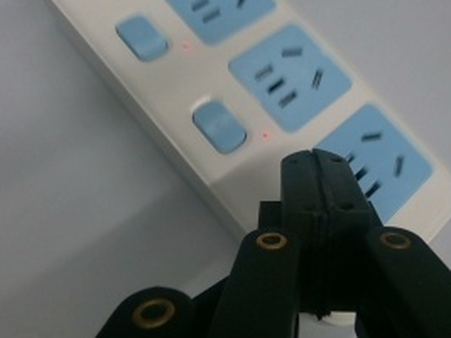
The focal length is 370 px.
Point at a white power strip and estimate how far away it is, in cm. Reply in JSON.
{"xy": [239, 88], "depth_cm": 12.7}
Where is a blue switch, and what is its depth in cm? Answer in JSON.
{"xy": [218, 125], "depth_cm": 12.1}
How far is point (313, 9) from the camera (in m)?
0.18
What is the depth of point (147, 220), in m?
0.13
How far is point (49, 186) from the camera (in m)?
0.13
